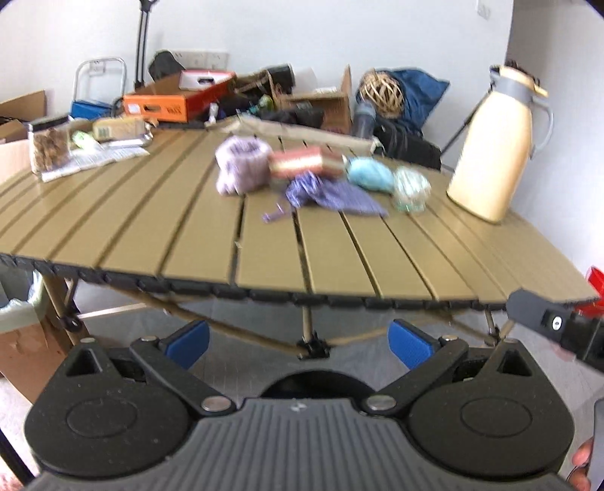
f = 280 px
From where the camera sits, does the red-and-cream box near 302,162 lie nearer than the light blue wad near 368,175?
Yep
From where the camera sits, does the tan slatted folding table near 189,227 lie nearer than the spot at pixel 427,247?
Yep
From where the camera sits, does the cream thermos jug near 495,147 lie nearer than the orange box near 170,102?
Yep
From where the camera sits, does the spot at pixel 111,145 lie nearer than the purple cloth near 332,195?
Nope
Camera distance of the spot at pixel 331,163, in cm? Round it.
35 centimeters
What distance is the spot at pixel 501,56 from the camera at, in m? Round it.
0.98 meters
